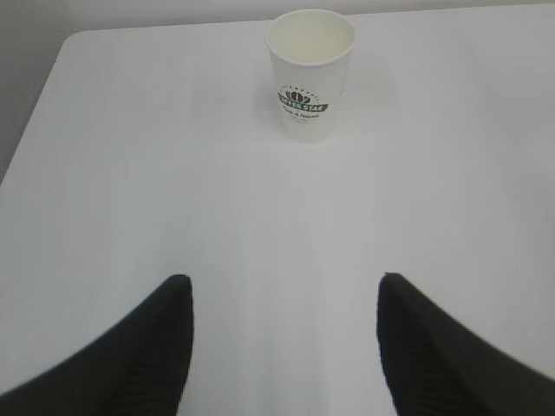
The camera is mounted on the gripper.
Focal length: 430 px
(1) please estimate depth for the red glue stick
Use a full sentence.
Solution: This image doesn't seem to have a red glue stick in it.
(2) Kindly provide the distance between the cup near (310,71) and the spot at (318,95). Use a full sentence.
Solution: Measured in 3D, the distance from the cup near (310,71) to the spot at (318,95) is 3.4 cm.
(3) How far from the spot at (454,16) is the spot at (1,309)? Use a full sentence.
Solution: The spot at (1,309) and the spot at (454,16) sit about 64.8 cm from each other.
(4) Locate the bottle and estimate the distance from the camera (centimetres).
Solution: I can't tell, because I don't see any bottle.
